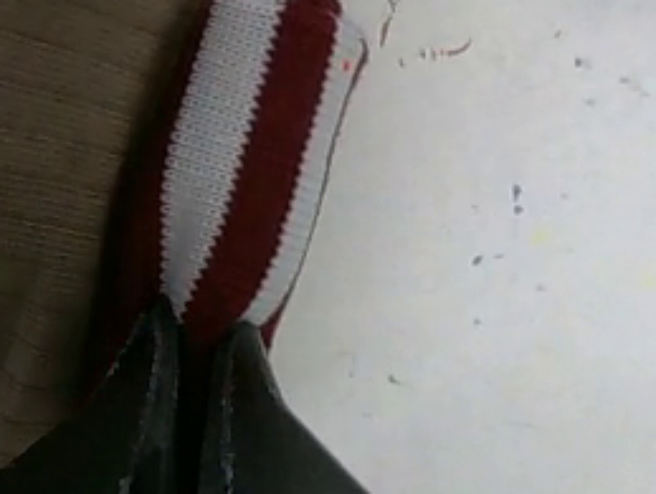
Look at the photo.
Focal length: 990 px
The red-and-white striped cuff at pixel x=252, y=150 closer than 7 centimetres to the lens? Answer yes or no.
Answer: no
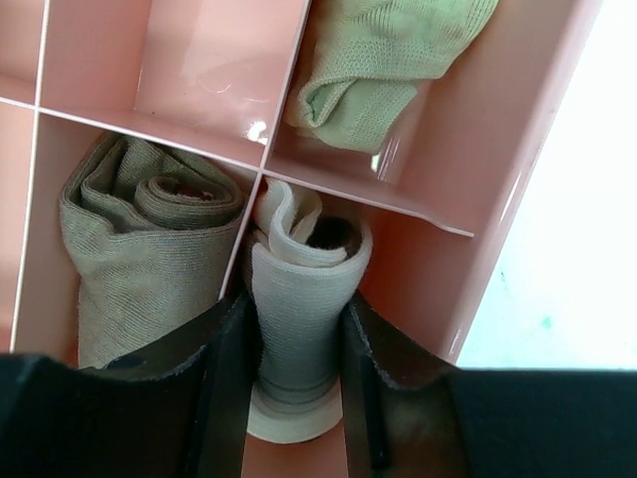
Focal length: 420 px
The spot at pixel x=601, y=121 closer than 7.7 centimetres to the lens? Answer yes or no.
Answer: no
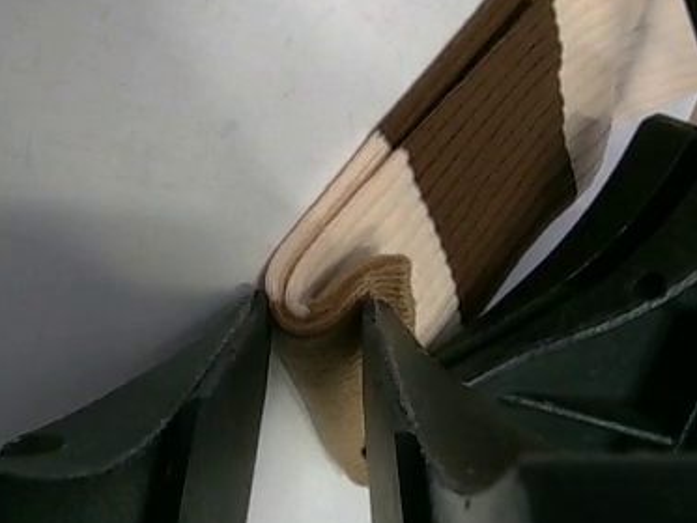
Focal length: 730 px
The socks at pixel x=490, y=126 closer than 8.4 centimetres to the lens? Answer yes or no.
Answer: no
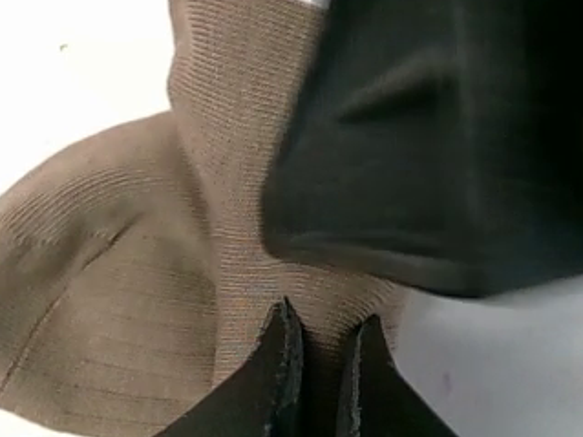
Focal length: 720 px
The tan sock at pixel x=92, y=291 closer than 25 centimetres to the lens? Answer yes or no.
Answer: yes
